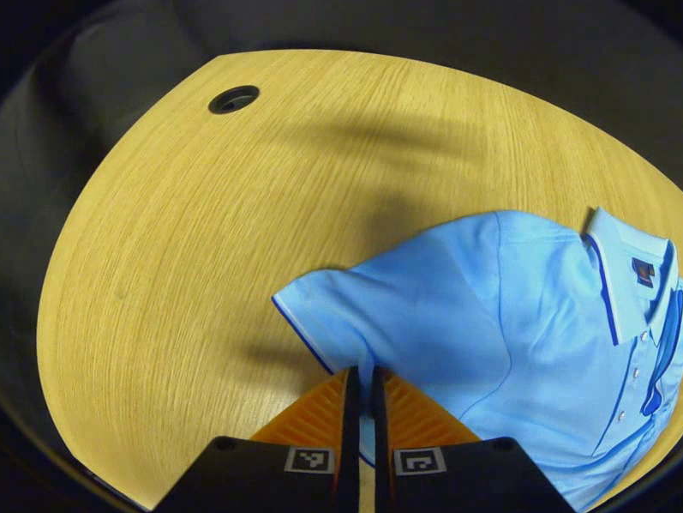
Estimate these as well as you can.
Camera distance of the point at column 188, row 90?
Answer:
25.0 cm.
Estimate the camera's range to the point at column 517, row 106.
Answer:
21.1 cm.
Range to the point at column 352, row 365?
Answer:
13.6 cm.
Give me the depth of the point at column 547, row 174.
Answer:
17.8 cm.
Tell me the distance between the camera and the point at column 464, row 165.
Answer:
18.1 cm.
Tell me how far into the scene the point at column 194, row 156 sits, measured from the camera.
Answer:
19.8 cm.
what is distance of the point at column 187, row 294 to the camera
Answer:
15.4 cm.
